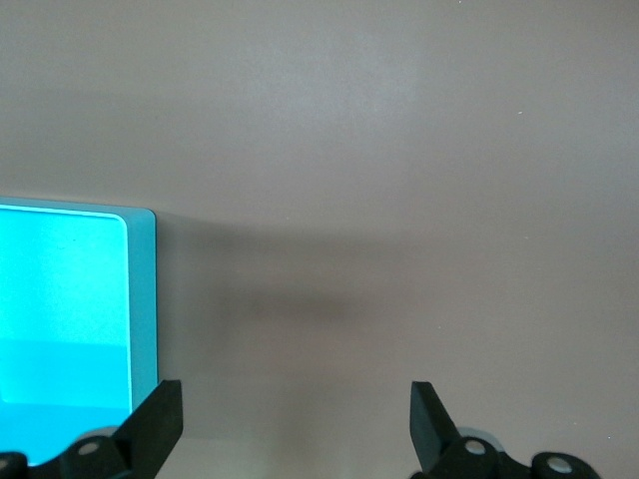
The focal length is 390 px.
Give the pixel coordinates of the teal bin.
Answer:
[143,299]

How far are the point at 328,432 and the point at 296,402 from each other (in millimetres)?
72

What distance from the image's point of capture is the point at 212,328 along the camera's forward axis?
0.54 metres

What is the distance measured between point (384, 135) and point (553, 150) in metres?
0.22

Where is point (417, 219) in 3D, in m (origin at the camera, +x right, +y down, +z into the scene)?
(0.127, -0.033, 0.517)

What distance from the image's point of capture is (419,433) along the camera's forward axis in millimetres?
136

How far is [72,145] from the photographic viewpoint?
486 millimetres

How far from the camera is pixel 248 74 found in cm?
47.2

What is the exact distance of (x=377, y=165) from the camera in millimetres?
500

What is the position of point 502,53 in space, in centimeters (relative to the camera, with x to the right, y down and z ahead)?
(22.2, -23.5, 47.4)

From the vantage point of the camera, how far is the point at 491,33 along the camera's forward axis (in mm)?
468

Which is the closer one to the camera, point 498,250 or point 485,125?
point 485,125

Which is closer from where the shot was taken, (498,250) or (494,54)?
(494,54)

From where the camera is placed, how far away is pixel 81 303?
53.1 centimetres

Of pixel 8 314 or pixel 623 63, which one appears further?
pixel 8 314

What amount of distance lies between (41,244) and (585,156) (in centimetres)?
73.1

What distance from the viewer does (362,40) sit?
1.531ft

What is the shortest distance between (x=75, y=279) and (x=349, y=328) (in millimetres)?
383
